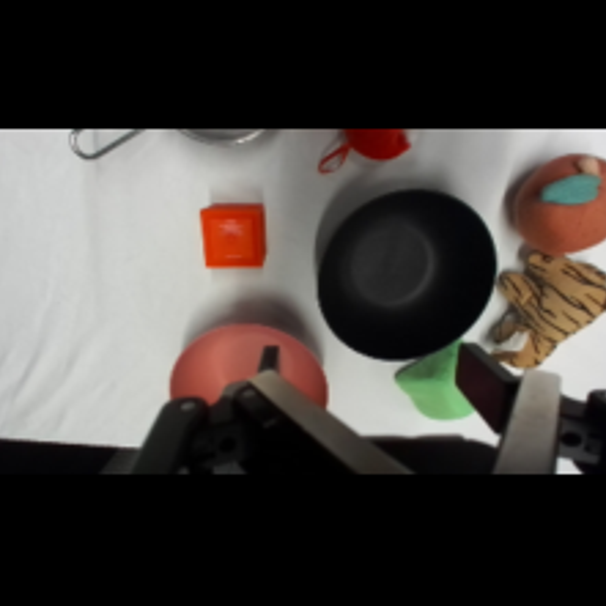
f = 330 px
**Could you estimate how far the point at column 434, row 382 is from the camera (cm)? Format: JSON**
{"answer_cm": 39.0}

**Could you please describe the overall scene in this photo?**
A gripper reaches over a white cloth-like surface with various colourful objects on it. There are several bowls, along with a tiger-striped item, a green object and some red items. Part of a metal object with a wire handle shows at the top edge.

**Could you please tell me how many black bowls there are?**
One black bowl

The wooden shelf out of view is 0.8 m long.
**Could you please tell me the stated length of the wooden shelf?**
0.8 m

